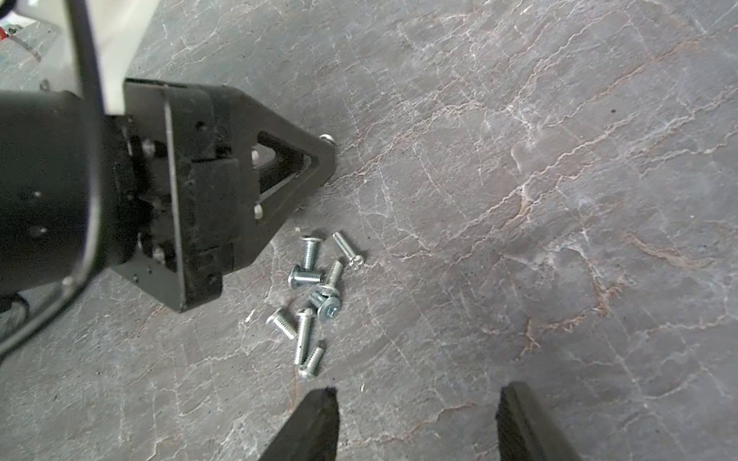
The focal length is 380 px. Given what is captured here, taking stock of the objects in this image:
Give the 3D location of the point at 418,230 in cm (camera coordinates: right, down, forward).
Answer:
(2.5, -0.1, 18.4)

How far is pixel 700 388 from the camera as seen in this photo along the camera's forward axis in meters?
0.119

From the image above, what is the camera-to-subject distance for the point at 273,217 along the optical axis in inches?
7.03

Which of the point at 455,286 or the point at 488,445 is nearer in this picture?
the point at 488,445

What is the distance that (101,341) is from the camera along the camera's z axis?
0.817ft

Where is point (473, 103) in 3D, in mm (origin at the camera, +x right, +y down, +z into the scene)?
(57, -65, 195)

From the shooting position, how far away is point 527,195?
166 millimetres

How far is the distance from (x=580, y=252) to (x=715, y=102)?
0.087 m

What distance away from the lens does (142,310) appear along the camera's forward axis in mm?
244

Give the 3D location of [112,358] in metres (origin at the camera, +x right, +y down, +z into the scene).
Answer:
(-0.142, 0.066, 0.240)

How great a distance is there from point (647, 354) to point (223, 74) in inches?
12.28

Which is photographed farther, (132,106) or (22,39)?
(22,39)

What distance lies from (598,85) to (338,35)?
0.173 m

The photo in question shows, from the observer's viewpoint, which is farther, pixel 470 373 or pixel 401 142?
pixel 401 142

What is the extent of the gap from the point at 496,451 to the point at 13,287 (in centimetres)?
16.7

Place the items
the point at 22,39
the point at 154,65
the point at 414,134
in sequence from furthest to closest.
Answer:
the point at 22,39 > the point at 154,65 > the point at 414,134

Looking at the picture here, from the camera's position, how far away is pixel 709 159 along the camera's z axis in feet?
0.451

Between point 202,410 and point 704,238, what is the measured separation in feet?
0.769

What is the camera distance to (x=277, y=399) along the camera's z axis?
187 millimetres

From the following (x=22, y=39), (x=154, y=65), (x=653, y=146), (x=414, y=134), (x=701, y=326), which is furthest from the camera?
(x=22, y=39)

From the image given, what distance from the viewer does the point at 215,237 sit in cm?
14.7

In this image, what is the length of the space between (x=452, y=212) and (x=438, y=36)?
0.367 feet

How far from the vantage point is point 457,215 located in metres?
0.178
